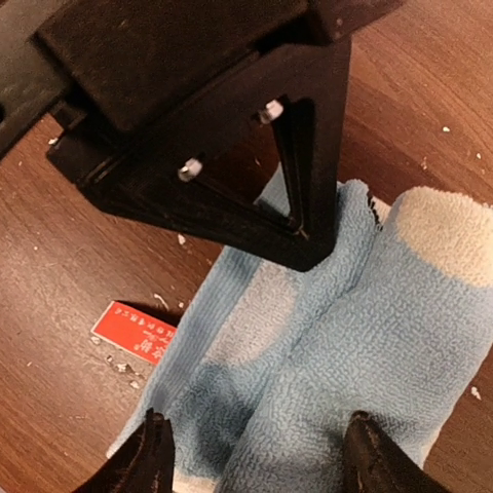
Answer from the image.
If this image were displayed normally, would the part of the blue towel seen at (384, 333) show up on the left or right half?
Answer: Right
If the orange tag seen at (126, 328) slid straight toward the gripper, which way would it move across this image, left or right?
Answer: Right
